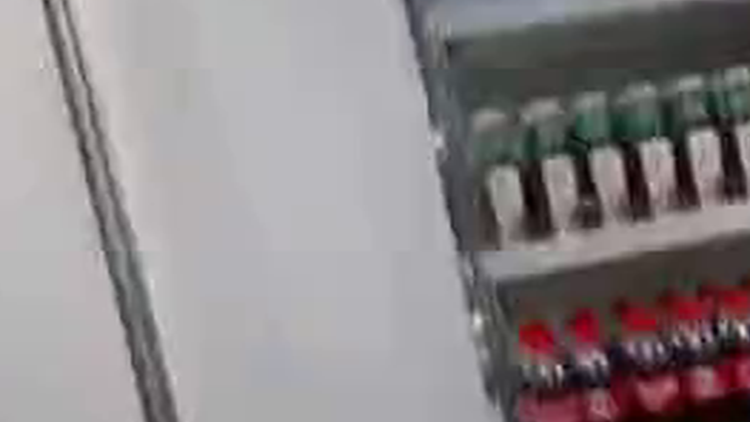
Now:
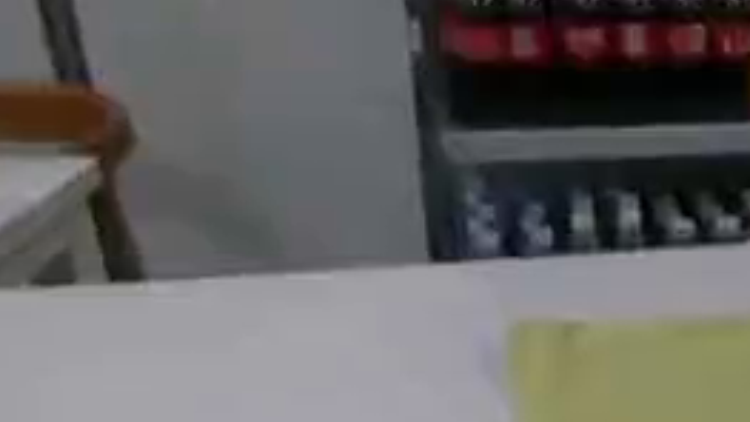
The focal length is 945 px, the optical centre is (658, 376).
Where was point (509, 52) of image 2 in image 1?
[587, 419]
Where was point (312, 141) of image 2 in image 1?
out of view
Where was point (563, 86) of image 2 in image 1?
out of view
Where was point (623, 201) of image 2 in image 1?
out of view
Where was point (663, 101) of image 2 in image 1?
out of view
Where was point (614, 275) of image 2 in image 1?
out of view
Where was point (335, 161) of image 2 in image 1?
out of view
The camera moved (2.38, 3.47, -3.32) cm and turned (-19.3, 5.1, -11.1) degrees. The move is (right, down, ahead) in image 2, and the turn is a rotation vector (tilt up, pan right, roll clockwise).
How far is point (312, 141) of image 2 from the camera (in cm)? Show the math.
Match in image 1: out of view, so can't triangulate
Depth by eye ≈ 180.2 cm
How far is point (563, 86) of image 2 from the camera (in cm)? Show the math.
Match in image 1: out of view, so can't triangulate
Depth by eye ≈ 134.7 cm
